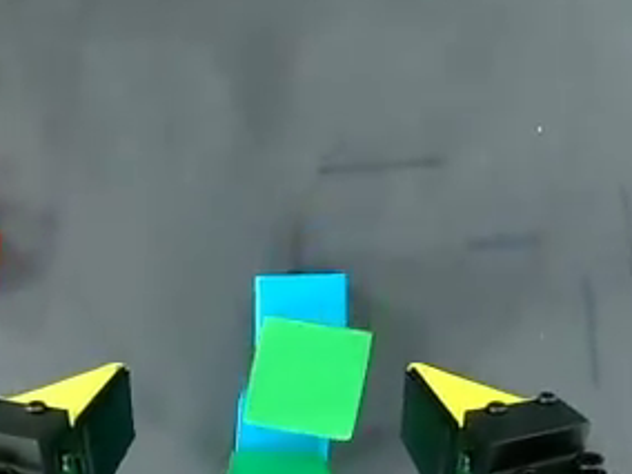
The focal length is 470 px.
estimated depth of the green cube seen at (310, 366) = 117 mm
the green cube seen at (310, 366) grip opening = 29 mm
